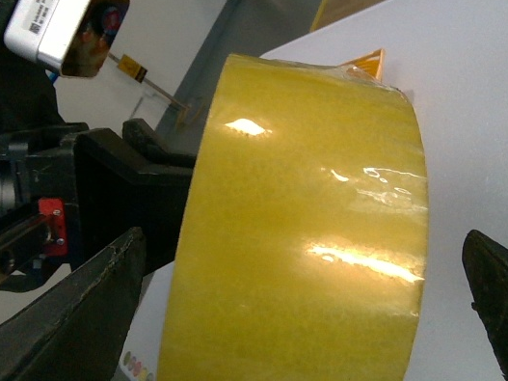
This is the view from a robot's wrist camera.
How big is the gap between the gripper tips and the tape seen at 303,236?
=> approximately 28 millimeters
